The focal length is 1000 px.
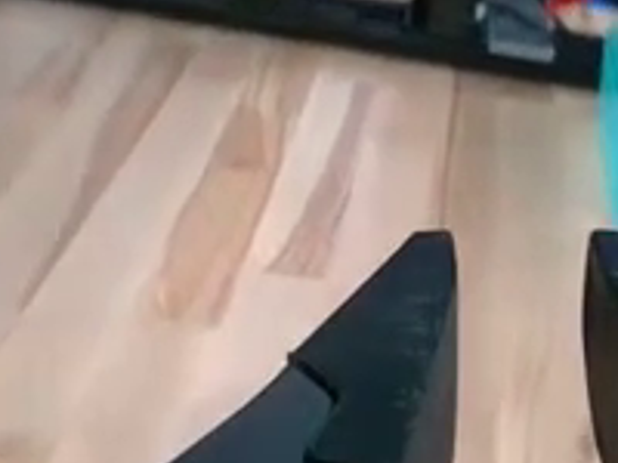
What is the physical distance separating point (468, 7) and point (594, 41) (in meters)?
0.11

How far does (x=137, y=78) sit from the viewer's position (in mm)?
681

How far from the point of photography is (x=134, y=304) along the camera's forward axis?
1.607 feet

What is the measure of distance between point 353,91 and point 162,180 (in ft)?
0.58

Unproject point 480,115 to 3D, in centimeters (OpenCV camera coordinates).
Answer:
(11.9, -8.0, 68.4)

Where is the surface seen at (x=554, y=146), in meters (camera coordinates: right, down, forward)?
(0.166, -0.057, 0.661)

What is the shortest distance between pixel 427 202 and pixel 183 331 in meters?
0.18

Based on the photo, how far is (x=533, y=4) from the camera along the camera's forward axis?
0.76 m

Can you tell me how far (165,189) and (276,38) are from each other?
0.749ft

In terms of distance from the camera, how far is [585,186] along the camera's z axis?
0.62 meters

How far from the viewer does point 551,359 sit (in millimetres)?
482

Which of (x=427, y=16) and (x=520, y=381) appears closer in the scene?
(x=520, y=381)

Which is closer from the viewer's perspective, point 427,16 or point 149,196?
point 149,196

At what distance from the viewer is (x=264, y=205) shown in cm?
56.9

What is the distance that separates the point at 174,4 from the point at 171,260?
11.79 inches

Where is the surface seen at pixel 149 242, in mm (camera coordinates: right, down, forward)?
(-79, 4, 533)

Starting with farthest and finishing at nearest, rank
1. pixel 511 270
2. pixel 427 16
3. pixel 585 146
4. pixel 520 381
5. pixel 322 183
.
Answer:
1. pixel 427 16
2. pixel 585 146
3. pixel 322 183
4. pixel 511 270
5. pixel 520 381

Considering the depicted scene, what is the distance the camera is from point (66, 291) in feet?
1.62

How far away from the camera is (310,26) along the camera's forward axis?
74.5cm

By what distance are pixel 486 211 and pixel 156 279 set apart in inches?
7.71

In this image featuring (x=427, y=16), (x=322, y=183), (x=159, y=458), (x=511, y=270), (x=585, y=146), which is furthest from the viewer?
(x=427, y=16)

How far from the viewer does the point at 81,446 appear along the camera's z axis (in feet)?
1.37

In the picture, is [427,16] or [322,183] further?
[427,16]
